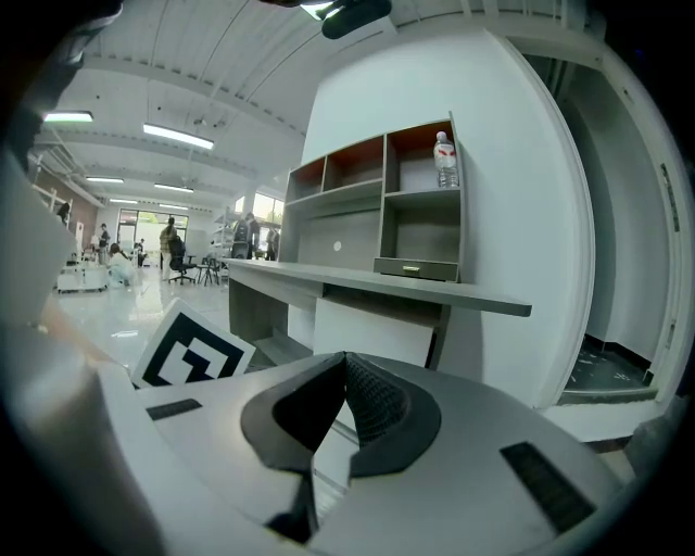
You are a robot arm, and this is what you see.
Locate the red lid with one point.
Can't see any red lid

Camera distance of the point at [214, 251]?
Approximately 339.2cm

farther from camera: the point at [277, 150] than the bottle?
Yes

